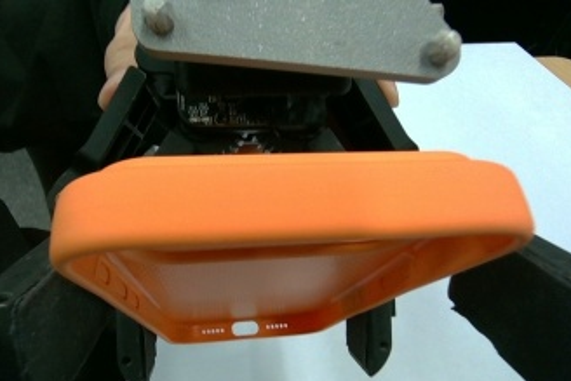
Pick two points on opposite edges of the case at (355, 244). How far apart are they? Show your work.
Real span: about 6.7 cm
Edge pixels: (49, 252), (528, 241)
Span in the image = sqrt((528 - 49)^2 + (252 - 241)^2) = 479 px
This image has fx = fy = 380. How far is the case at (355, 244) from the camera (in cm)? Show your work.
Depth = focal length * real span / span in the image = 380 * 6.7 / 479 = 5.3 cm
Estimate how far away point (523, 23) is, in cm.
113.4
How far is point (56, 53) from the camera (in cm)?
24.5
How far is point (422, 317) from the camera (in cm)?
25.5
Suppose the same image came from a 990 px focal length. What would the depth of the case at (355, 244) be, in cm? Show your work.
Depth = focal length * real span / span in the image = 990 * 6.7 / 479 = 13.8 cm
